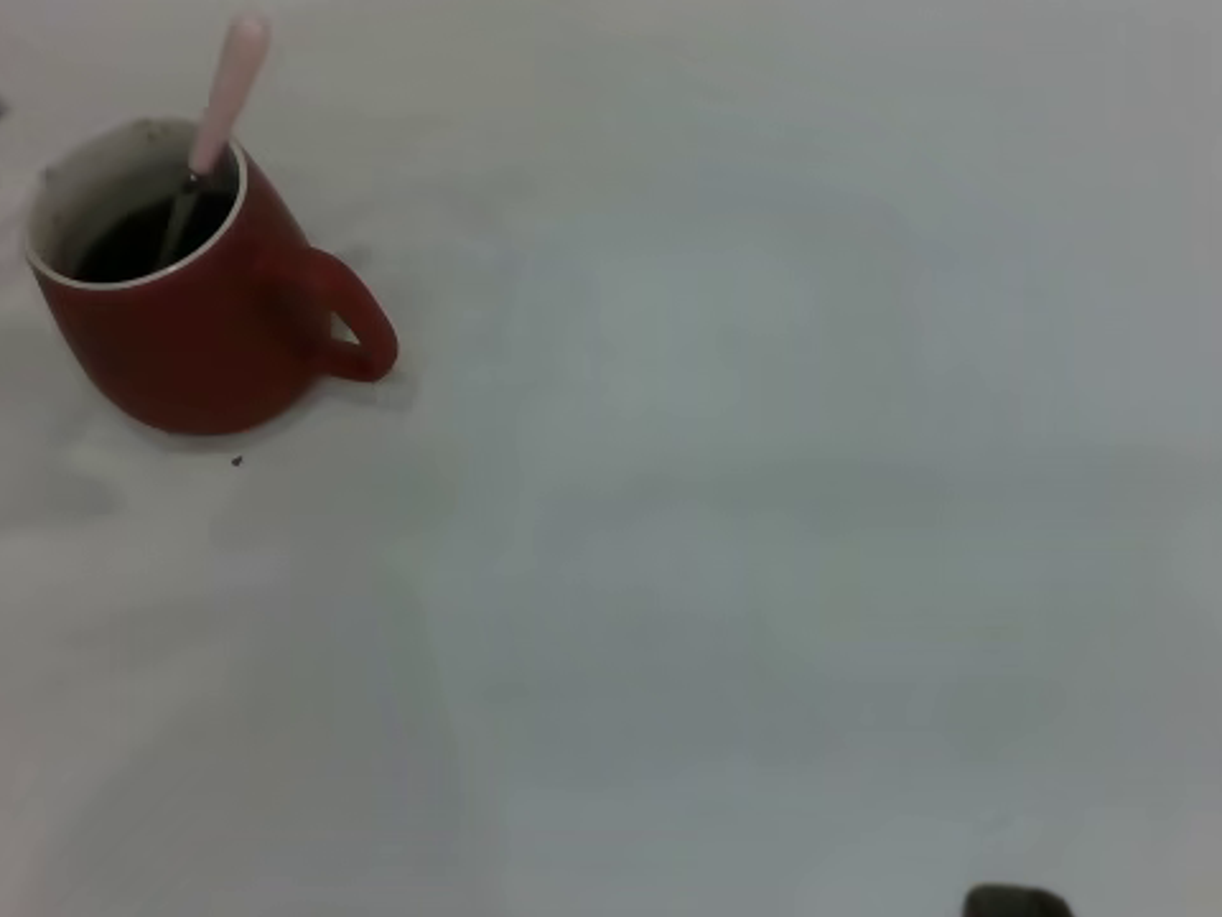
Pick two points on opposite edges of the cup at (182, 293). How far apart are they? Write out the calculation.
Actual size: about 9.4 cm
Opposite edges: (79, 363), (293, 220)
Size in the image = sqrt((293 - 79)^2 + (363 - 220)^2) = 257 px
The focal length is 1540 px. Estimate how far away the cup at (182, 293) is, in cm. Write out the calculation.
Distance = focal length * actual size / size in the image = 1540 * 9.4 / 257 = 56.3 cm
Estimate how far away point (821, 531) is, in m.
0.55
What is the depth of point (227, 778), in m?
0.52
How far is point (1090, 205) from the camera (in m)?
0.61
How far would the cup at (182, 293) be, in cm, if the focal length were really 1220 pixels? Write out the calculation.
Distance = focal length * actual size / size in the image = 1220 * 9.4 / 257 = 44.6 cm
